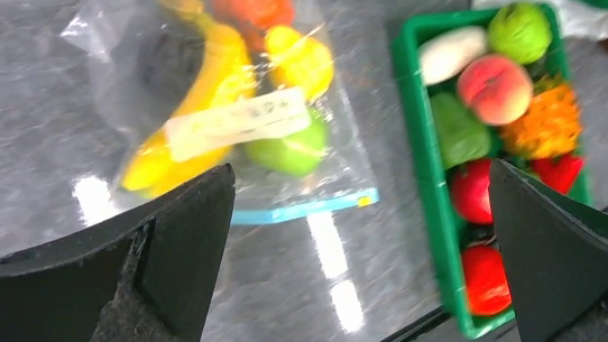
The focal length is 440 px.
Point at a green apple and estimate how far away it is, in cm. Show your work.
Pixel: (295, 155)
Endpoints: (263, 166), (328, 131)
Size in pixels = sqrt((328 - 263)^2 + (166 - 131)^2) = 74 px
True size ≈ 7.1 cm
Depth = focal length * true size / size in pixels = 440 * 7.1 / 74 = 42.2 cm
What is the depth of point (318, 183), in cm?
48.0
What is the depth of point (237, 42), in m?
0.37
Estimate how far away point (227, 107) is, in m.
0.35
